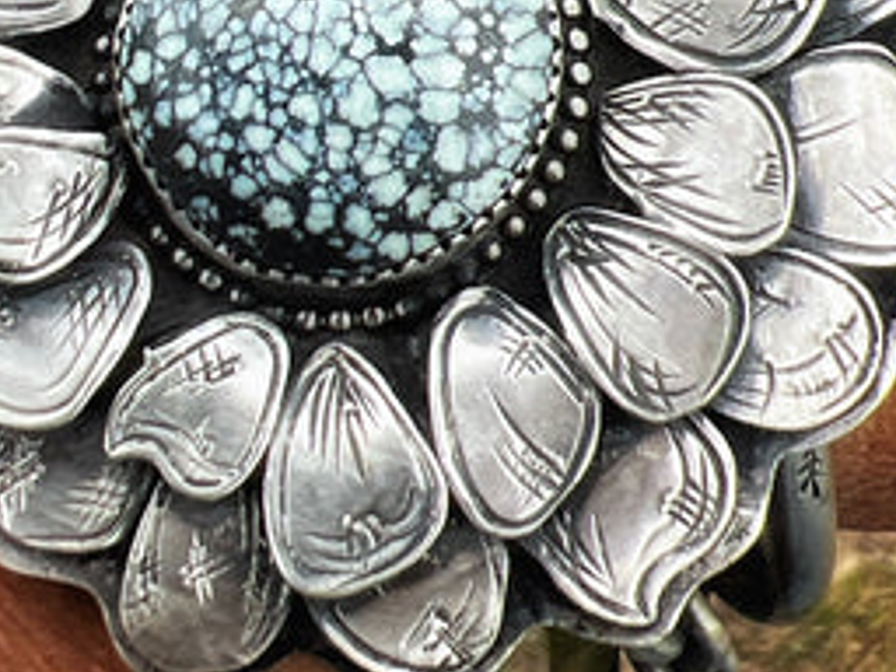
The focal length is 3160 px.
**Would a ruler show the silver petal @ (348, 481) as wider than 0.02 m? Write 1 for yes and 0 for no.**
0

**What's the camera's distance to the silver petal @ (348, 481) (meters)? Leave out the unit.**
0.162

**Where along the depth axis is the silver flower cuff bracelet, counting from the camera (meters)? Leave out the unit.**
0.160

